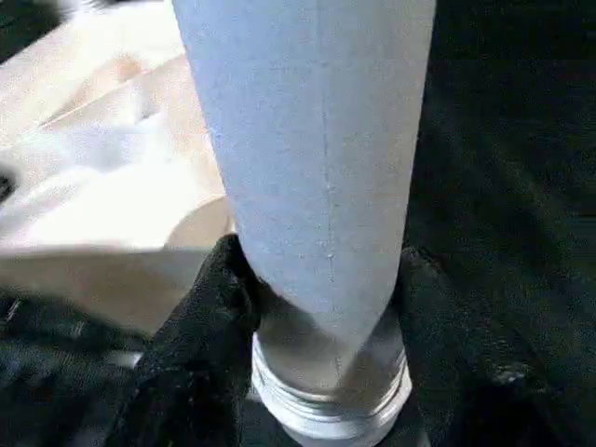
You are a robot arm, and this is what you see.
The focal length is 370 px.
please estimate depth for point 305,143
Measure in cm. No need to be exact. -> 6
